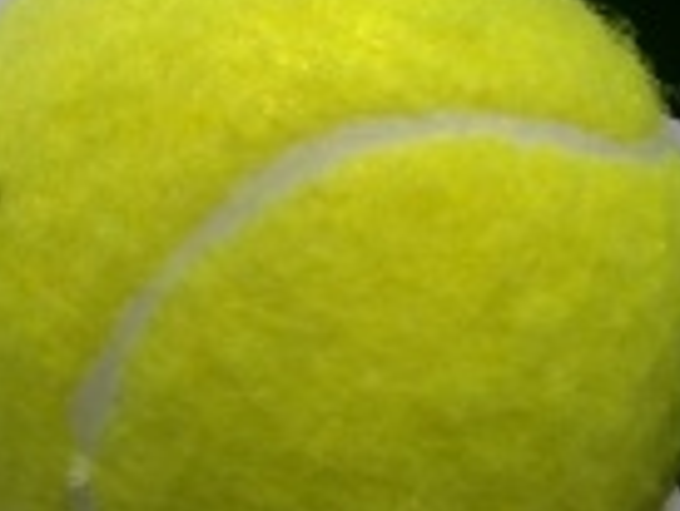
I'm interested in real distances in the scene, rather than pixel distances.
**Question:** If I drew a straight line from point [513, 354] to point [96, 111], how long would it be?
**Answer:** I'd say 2.6cm.

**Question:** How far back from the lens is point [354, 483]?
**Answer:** Somewhere near 5.8cm.

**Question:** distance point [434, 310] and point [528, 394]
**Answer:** Just about 0.8cm.

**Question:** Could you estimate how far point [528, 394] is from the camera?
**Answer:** Somewhere near 6.0cm.

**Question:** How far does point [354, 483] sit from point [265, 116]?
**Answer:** roughly 2.0cm

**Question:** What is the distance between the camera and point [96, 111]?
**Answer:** Looks like 5.8cm.

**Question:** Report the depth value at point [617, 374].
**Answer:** 6.4cm.

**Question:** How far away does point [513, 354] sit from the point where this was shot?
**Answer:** 5.9cm.

